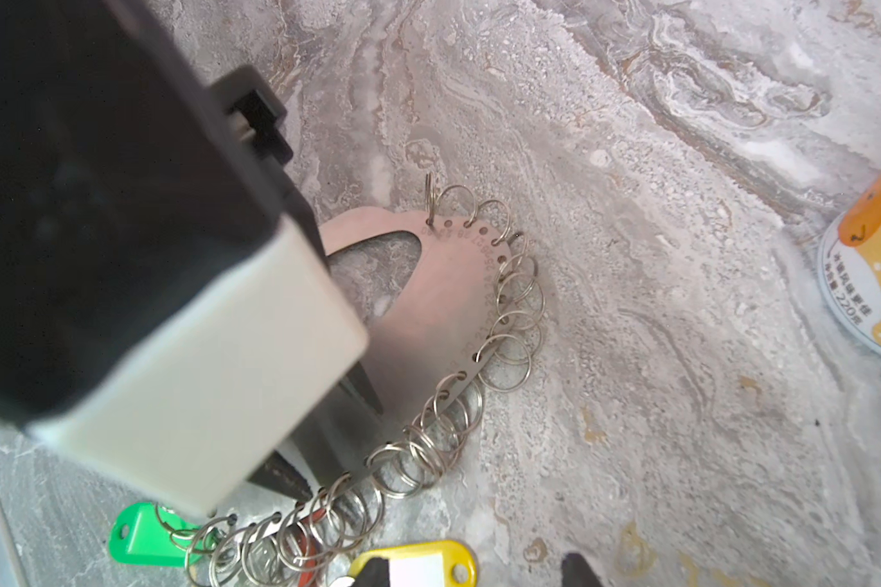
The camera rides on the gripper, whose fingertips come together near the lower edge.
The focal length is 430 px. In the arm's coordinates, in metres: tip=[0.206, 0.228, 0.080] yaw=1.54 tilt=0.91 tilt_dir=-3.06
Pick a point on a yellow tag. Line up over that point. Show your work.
Yellow tag: pixel (431, 568)
Spot straight below the gripper: (495, 564)
Error right in the image: about -0.023 m
Error up in the image: about -0.001 m
Image right, in the arm's axes = (cos(yaw), sin(yaw)) = (cos(1.54), sin(1.54)) = (0.031, 1.000)
Image up, in the arm's axes = (-sin(yaw), cos(yaw)) = (-1.000, 0.031)
Move = error right * image right + error up * image up = -0.023 * (0.031, 1.000) + (-0.001) * (-1.000, 0.031) = (0.000, -0.023) m
Goal = tip + move = (0.206, 0.228) + (0.000, -0.023) = (0.206, 0.205) m
Distance to move = sqrt(0.000^2 + (-0.023)^2) = 0.023 m
Lined up before moving (within 0.02 m)? 0.023 >= 0.02, so no
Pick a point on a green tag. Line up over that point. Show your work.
Green tag: pixel (140, 541)
Spot straight below the gripper: (495, 564)
Error right in the image: about -0.140 m
Error up in the image: about 0.009 m
Image right, in the arm's axes = (cos(yaw), sin(yaw)) = (cos(1.54), sin(1.54)) = (0.031, 1.000)
Image up, in the arm's axes = (-sin(yaw), cos(yaw)) = (-1.000, 0.031)
Move = error right * image right + error up * image up = -0.140 * (0.031, 1.000) + 0.009 * (-1.000, 0.031) = (-0.013, -0.140) m
Goal = tip + move = (0.206, 0.228) + (-0.013, -0.140) = (0.193, 0.088) m
Distance to move = sqrt((-0.013)^2 + (-0.140)^2) = 0.141 m
Lined up before moving (within 0.02 m)? 0.141 >= 0.02, so no
